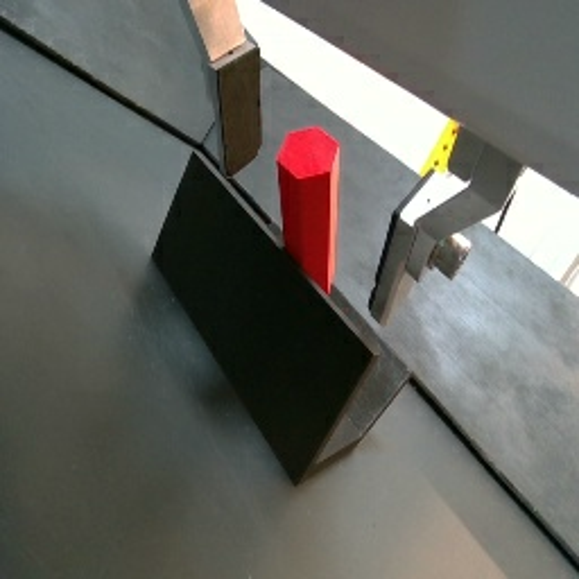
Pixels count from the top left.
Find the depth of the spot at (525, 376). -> 330 millimetres.
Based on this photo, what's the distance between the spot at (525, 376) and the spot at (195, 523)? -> 344 millimetres.
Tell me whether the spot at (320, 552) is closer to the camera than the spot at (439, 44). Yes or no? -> No.
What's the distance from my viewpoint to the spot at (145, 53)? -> 436 millimetres.
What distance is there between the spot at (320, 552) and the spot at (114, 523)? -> 66 millimetres.
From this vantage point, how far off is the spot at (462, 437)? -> 312 millimetres.
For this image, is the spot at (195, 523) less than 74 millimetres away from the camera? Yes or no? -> No.
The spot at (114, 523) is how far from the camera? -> 83 millimetres.
